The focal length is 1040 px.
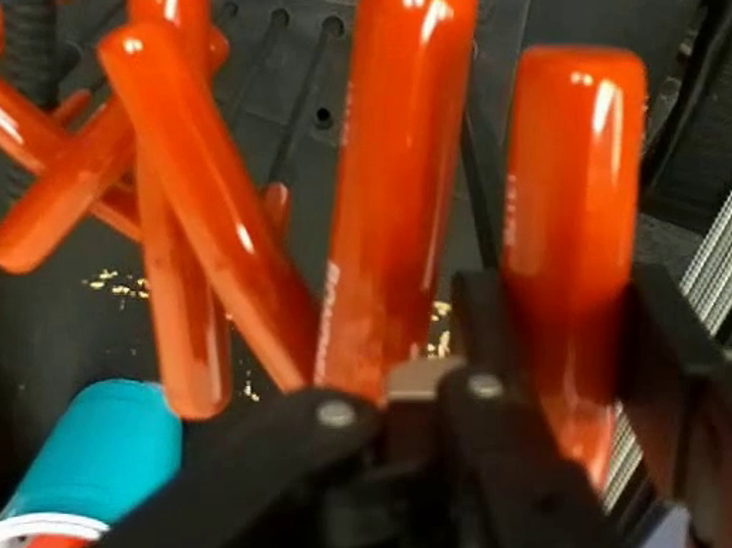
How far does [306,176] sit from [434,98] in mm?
300

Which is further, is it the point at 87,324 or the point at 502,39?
the point at 87,324

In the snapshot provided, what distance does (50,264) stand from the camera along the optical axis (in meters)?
0.515

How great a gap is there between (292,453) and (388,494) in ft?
0.046

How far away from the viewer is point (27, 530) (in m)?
0.436

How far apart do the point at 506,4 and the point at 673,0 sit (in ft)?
0.248

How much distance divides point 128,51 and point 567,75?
7.5 centimetres

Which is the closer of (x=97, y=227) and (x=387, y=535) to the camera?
(x=387, y=535)

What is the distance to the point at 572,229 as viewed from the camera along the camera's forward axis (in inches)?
6.14

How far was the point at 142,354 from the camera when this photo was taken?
21.39 inches

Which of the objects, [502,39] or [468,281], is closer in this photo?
[468,281]

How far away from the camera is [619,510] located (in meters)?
0.480

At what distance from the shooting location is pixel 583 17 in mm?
446

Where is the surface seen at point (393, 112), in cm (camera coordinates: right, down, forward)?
(0.4, -2.7, 17.1)

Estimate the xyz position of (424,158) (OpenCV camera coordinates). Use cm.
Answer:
(1.0, -2.0, 17.4)

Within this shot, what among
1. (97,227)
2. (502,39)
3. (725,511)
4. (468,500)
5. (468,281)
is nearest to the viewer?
(468,500)

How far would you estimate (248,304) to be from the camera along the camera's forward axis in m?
0.200

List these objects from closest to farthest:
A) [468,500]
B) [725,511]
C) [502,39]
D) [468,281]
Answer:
[468,500]
[725,511]
[468,281]
[502,39]

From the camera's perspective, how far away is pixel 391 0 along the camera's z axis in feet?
0.541

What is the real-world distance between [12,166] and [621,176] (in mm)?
385

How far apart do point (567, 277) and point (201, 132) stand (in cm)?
7.1

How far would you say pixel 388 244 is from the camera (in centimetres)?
17.8

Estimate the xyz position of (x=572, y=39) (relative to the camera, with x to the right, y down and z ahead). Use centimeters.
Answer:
(9.0, -10.3, 45.1)
